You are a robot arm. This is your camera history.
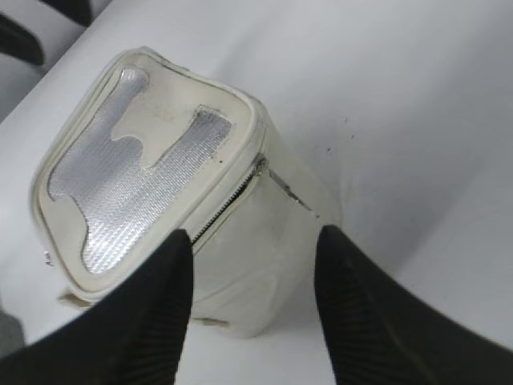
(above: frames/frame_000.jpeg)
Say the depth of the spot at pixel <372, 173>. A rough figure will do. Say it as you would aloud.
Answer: twenty-five centimetres
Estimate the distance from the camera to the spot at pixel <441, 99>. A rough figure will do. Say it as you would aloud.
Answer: twenty-five centimetres
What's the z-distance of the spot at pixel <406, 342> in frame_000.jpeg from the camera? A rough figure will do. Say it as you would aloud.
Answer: six centimetres
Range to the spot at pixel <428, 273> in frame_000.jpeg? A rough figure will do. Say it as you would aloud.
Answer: twenty-one centimetres
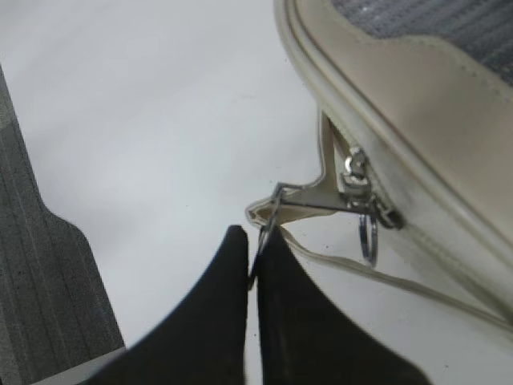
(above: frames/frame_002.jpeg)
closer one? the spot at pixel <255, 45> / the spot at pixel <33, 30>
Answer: the spot at pixel <255, 45>
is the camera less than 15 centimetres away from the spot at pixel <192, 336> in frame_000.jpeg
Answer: no
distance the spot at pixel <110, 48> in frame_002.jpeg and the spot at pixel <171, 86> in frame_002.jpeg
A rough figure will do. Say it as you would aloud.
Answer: seven centimetres
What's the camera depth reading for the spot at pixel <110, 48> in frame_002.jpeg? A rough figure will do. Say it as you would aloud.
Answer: twenty-seven centimetres
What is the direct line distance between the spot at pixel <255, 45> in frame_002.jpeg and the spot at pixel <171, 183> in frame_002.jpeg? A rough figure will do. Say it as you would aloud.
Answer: nine centimetres
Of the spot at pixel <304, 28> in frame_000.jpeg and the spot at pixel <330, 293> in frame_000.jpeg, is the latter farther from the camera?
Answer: no
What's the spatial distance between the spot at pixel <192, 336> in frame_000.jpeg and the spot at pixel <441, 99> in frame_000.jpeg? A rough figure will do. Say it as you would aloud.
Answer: twenty-two centimetres
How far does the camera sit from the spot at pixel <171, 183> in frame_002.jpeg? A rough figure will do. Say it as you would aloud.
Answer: twenty-two centimetres
